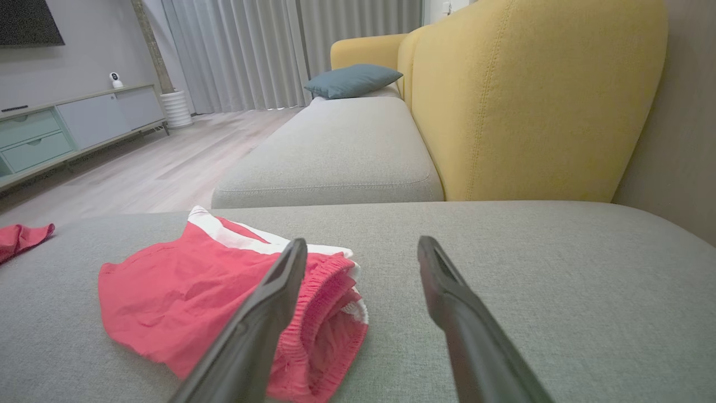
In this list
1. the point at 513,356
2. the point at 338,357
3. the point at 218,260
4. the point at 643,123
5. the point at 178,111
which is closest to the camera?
the point at 513,356

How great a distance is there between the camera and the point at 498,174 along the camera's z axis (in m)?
0.510

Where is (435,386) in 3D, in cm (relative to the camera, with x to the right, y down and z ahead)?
(5.5, 11.7, 19.5)

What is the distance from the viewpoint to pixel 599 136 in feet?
1.482

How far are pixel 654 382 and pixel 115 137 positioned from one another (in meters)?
3.119

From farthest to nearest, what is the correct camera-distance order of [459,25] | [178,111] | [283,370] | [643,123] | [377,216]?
[178,111] → [459,25] → [643,123] → [377,216] → [283,370]

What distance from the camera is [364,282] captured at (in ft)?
0.920

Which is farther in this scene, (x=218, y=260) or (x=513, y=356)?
(x=218, y=260)

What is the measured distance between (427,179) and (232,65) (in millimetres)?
3827

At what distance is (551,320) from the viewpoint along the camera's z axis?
0.231 metres

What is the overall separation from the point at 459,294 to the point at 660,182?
1.993 ft

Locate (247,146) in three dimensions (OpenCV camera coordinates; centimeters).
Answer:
(-88.1, -61.0, 218.3)

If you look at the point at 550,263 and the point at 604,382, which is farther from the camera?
the point at 550,263

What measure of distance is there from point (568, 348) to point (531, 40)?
0.429 meters

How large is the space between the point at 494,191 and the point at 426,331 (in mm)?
391

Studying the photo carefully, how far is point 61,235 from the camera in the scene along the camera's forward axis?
45.9 centimetres

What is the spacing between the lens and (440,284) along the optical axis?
84mm

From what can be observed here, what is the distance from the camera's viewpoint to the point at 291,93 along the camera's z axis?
3565 mm

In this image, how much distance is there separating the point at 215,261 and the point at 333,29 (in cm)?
372.1

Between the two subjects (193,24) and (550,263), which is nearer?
(550,263)

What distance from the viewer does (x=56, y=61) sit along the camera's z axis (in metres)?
2.048

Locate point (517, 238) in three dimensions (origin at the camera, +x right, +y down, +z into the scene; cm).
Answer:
(19.4, 1.8, 33.3)

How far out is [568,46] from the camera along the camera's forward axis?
0.393 meters
